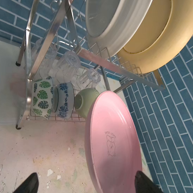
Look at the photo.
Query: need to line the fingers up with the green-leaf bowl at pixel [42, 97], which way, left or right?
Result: left
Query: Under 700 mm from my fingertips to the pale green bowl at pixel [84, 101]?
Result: yes
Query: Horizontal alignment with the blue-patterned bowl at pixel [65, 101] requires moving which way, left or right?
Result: left
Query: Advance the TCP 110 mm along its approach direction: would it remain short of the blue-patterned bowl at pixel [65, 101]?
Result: yes
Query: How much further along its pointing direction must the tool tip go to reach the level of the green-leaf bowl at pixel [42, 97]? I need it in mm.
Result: 226 mm
